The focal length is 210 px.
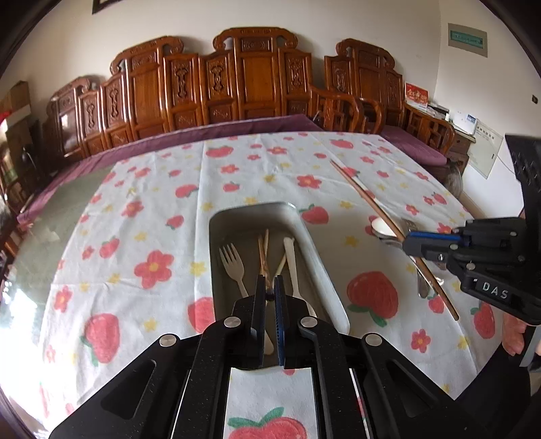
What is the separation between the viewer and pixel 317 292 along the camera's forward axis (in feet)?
0.810

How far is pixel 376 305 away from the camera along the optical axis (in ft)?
0.770

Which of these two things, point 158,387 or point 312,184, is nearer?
point 158,387

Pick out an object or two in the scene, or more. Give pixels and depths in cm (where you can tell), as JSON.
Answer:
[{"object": "white spoon", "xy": [382, 226]}, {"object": "grey metal tin", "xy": [303, 231], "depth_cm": 26.6}, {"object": "brown chopstick", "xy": [263, 260], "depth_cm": 28.4}, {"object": "white fork", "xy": [233, 263], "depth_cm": 26.9}]

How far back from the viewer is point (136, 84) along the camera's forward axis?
2.775 ft

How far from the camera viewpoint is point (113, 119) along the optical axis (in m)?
0.918

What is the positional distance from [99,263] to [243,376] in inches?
11.88

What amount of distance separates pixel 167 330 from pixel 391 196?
0.484 metres

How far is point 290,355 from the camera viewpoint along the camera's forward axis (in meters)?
0.068

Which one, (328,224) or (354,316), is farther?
(328,224)

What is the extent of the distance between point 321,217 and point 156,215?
1.000 ft

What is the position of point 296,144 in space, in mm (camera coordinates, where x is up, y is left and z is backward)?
(255, -79, -578)

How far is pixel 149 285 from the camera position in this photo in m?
0.252

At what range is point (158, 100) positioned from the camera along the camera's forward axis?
949 mm

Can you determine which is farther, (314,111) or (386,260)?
(314,111)

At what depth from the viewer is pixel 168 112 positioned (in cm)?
100.4

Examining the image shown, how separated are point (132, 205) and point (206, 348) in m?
0.435

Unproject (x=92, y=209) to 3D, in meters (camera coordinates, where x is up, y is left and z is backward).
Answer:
(0.051, 0.446, -0.377)
